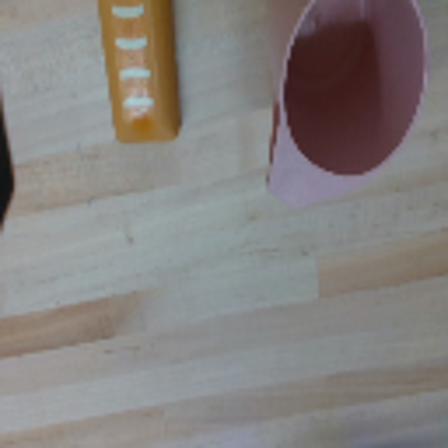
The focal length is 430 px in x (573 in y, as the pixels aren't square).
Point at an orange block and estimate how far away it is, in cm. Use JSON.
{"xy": [138, 36], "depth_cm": 30.8}
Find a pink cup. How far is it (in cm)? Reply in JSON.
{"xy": [351, 75], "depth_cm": 32.6}
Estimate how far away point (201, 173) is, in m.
0.362
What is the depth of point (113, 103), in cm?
32.5
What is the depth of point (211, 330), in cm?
41.4
